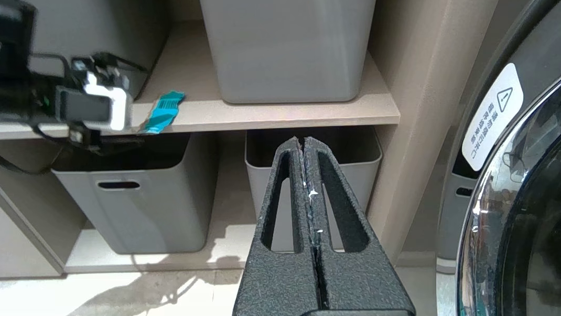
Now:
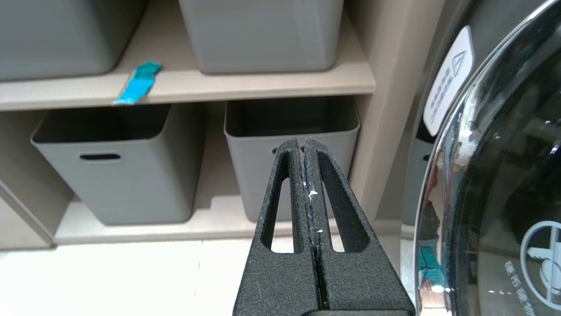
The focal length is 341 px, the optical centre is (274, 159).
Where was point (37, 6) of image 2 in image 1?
[69, 37]
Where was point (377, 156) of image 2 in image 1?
[402, 187]
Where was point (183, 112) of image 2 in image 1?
[200, 142]
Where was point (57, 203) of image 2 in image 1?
[69, 231]
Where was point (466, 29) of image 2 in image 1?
[512, 66]
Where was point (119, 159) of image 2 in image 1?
[137, 187]
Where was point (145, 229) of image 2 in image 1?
[158, 258]
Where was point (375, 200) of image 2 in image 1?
[399, 232]
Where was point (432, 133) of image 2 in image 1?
[475, 167]
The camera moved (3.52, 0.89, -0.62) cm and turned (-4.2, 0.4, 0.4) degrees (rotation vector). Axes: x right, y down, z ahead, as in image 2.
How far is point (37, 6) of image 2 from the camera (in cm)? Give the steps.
Same point in image 1: (69, 37)
Lens distortion: small
Corrected for the turn = (69, 37) rotated by (4.2, -0.4, -0.4) degrees = (59, 9)
Disparity in x = 59 - 37 = 22 px
Pixels from centre = 59 - 274 = -215 px
Depth = (focal length · move right - pixels from centre · move ahead) / disparity = (341 · 3.52 - (-215) · (-0.62)) / 22 = (1200.32 - 133.3) / 22 = 1067.02 / 22 = 48.5 cm
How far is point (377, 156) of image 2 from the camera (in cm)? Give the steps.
Same point in image 1: (402, 187)
Lens distortion: small
Corrected for the turn = (402, 187) rotated by (4.2, -0.4, -0.4) degrees = (399, 161)
Disparity in x = 399 - 377 = 22 px
Pixels from centre = 399 - 274 = 125 px
Depth = (focal length · move right - pixels from centre · move ahead) / disparity = (341 · 3.52 - 125 · (-0.62)) / 22 = (1200.32 - (-77.5)) / 22 = 1277.82 / 22 = 58.1 cm
